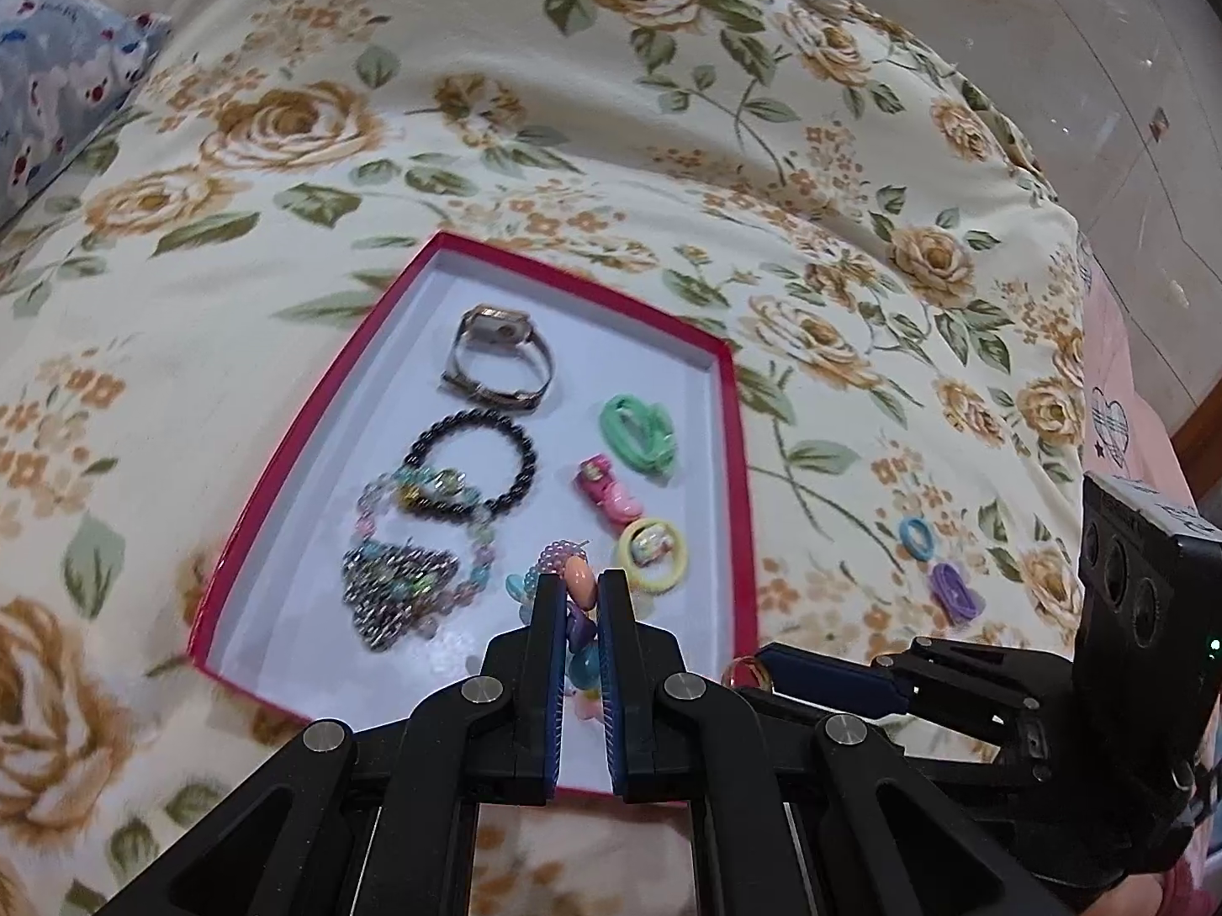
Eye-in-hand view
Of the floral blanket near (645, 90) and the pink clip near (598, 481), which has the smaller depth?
pink clip
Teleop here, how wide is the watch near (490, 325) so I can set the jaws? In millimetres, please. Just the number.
62
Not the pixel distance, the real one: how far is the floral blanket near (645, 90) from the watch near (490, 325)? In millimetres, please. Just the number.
393
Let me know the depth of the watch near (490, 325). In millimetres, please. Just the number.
287
